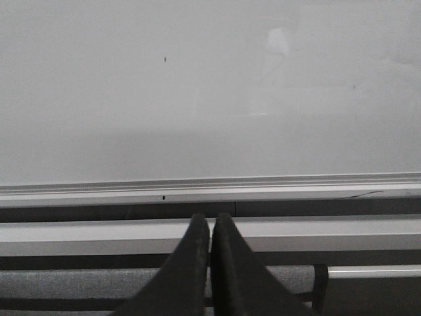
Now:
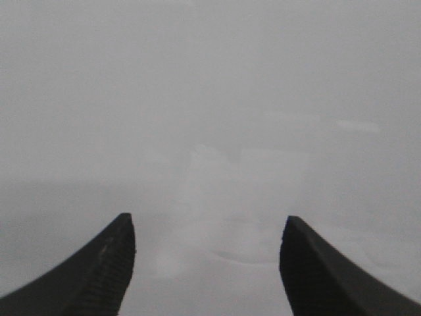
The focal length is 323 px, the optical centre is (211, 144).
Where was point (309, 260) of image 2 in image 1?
on the gripper
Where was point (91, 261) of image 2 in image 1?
on the gripper
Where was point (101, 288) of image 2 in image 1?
on the gripper
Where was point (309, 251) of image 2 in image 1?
on the gripper
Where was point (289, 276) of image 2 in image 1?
on the gripper
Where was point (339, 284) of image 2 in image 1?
on the gripper
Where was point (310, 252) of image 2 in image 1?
on the gripper
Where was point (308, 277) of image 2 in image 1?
on the gripper
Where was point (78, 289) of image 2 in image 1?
on the gripper
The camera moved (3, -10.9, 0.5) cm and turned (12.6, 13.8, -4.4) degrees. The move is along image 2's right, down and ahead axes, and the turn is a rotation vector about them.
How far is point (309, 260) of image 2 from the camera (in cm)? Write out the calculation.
Match in image 1: it moves with the camera, so can't triangulate
Depth ≈ 9.0 cm
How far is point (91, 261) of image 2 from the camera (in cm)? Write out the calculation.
Match in image 1: it moves with the camera, so can't triangulate
Depth ≈ 8.0 cm
